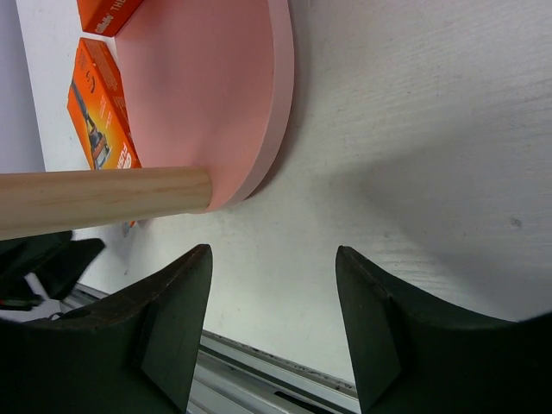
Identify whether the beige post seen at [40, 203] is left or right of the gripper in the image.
left
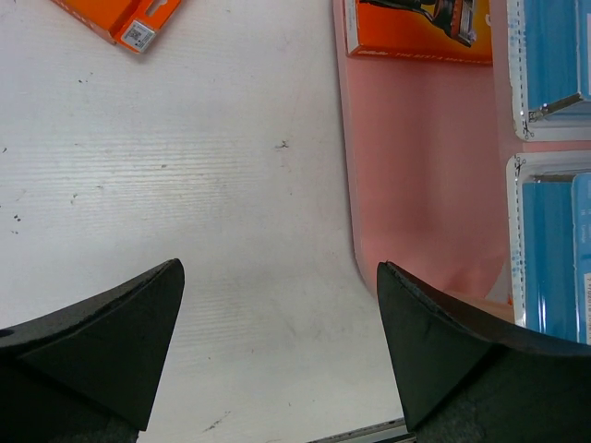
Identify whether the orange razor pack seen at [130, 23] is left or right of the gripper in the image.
left
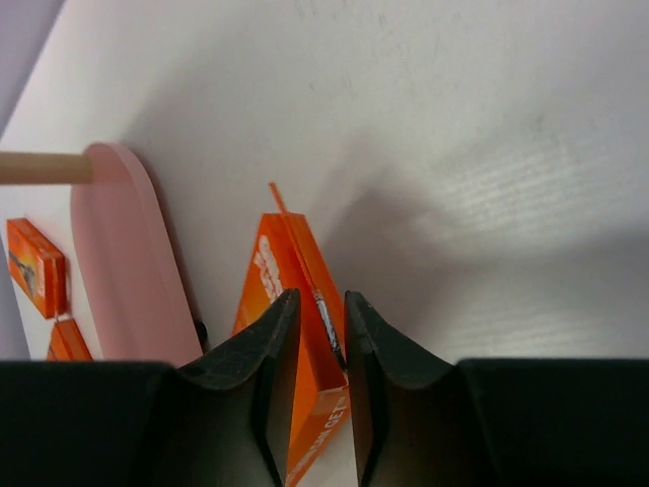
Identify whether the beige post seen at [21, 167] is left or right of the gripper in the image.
left
